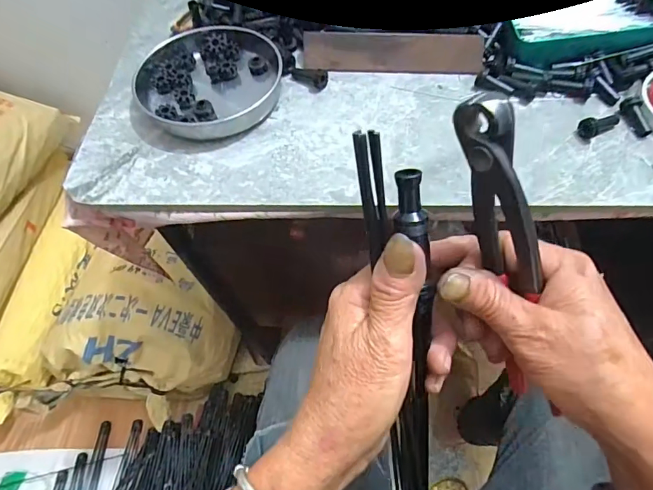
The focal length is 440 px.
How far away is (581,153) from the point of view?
38.0 centimetres

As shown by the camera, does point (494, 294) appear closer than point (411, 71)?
Yes

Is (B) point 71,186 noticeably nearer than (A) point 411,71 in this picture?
Yes

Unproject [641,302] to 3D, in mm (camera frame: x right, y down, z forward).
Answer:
(632, 115, 829)

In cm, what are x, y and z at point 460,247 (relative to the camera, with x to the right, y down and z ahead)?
(7.6, 0.1, 24.2)

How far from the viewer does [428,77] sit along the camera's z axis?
0.45 meters

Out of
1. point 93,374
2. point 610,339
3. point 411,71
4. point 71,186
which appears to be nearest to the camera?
point 610,339

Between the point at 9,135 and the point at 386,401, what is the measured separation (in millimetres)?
1156

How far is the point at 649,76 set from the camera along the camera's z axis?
15.77 inches

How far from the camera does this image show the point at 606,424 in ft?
0.62

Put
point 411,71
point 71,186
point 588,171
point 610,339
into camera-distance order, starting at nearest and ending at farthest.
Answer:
point 610,339 < point 588,171 < point 71,186 < point 411,71

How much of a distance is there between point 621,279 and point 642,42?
595mm

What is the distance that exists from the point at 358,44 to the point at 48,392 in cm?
94.6

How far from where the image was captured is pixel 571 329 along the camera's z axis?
0.20m

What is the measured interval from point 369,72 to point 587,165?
230mm

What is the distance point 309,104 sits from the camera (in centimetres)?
43.9

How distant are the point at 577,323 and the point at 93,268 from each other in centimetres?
110.1

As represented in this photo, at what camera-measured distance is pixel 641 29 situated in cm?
40.9

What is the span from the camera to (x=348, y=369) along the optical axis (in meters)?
0.21

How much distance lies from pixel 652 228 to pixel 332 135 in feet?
2.35

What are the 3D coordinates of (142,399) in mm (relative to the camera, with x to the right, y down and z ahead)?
(-404, 341, 998)

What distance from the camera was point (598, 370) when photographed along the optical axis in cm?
18.7

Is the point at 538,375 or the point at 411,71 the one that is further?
the point at 411,71
